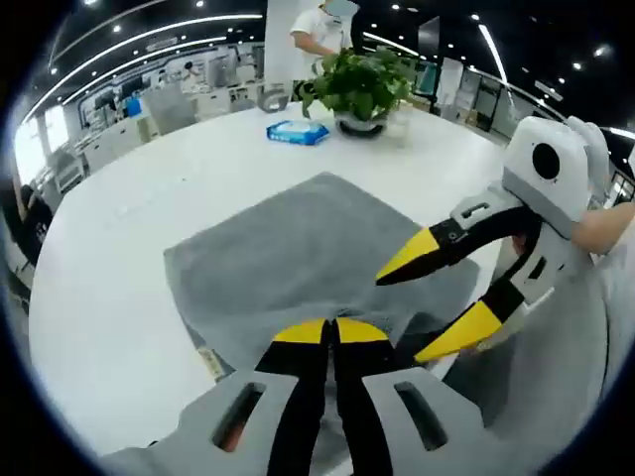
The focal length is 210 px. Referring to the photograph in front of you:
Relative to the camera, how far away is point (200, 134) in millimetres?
641

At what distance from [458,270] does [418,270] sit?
0.192m

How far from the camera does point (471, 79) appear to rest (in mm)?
3420

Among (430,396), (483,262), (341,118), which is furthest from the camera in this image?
(341,118)

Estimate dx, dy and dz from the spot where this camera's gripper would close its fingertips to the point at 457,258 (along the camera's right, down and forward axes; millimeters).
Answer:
(102, -30, 10)

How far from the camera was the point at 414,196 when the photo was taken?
1.317ft

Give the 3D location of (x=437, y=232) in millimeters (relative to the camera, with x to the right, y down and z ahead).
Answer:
(81, 1, 138)

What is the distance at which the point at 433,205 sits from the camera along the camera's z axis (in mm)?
385

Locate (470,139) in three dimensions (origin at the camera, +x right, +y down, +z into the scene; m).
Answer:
(0.884, -0.554, 0.963)

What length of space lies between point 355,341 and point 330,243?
21.3 centimetres

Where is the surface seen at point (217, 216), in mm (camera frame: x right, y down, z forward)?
(-180, -23, 321)

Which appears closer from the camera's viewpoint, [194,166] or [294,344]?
[294,344]

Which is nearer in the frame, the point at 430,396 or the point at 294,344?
the point at 430,396

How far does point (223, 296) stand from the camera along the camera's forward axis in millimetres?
223

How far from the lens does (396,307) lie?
0.227m

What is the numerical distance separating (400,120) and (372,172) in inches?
12.45

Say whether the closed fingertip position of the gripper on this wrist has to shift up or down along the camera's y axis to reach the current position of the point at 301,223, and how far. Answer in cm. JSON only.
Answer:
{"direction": "up", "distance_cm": 6.1}

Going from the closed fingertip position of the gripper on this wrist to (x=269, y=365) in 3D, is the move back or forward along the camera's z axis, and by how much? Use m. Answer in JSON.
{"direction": "back", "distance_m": 0.058}

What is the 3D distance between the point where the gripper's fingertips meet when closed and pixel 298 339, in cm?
3.9

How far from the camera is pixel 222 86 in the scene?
2066 millimetres

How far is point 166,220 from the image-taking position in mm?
304

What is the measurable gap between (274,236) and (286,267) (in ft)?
0.189

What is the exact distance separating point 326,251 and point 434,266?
0.165m

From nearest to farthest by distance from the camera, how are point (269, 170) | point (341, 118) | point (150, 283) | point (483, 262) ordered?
point (150, 283), point (483, 262), point (269, 170), point (341, 118)

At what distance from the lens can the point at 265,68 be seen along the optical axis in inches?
107.18
